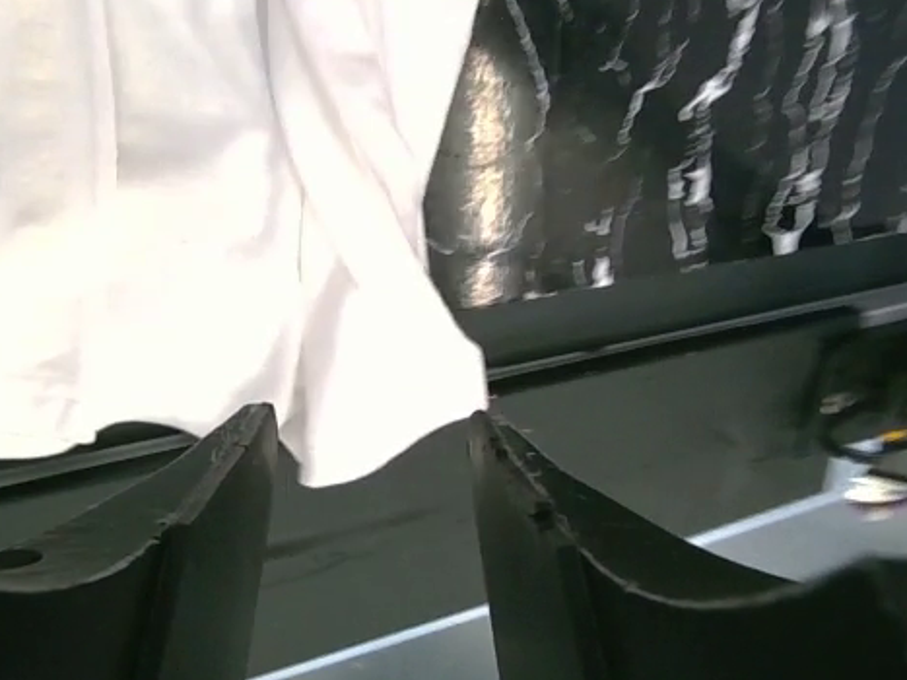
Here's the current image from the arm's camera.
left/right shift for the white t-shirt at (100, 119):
left 8.4cm
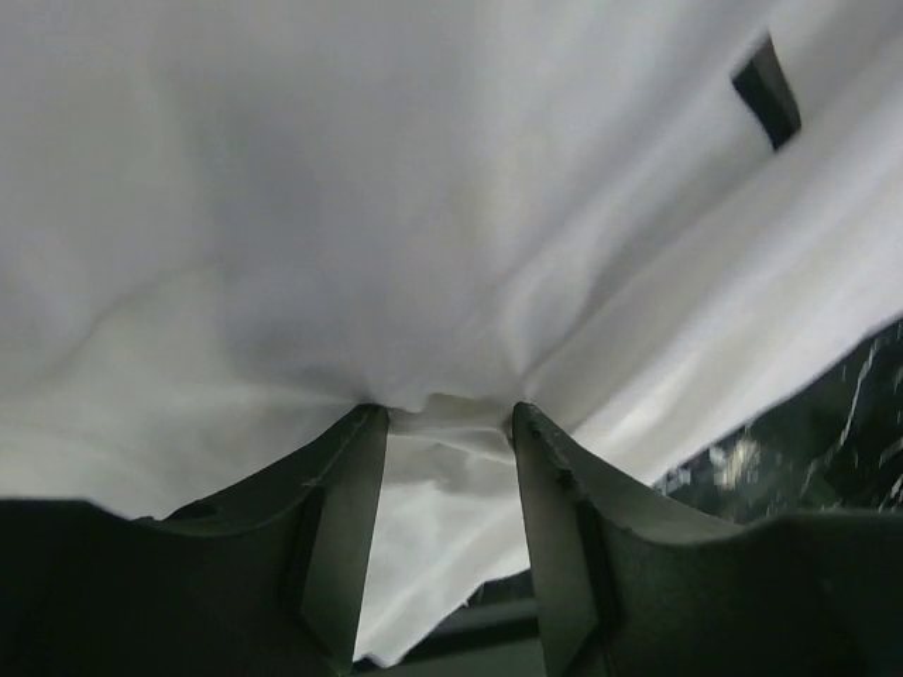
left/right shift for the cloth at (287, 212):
left 3.3cm
